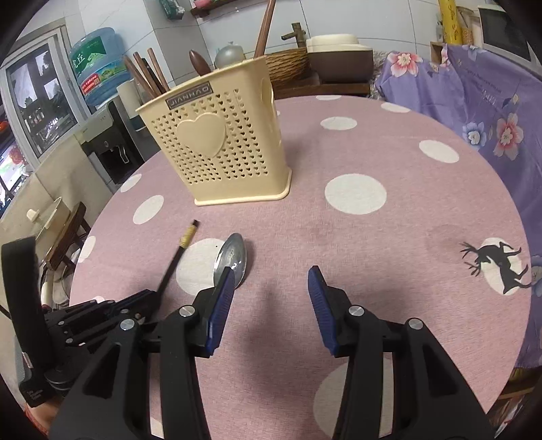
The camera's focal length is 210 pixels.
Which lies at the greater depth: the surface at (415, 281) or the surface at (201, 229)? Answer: the surface at (201, 229)
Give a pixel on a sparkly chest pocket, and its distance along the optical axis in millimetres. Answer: not in view
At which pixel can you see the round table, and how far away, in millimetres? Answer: (390, 237), 171mm
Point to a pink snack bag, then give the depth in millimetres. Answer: not visible
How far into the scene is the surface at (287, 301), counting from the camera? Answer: approximately 158mm
